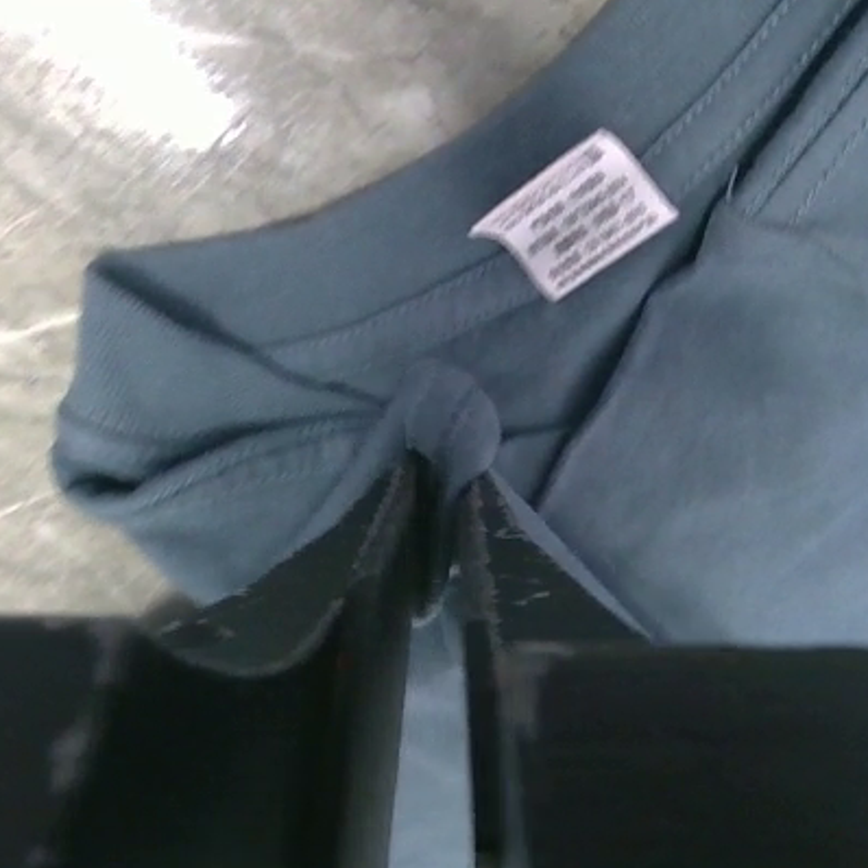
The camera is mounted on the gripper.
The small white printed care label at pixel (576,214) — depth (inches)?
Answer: The small white printed care label at pixel (576,214) sits about 5.7 inches away.
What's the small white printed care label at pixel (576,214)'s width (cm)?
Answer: Maybe 2.6 centimeters.
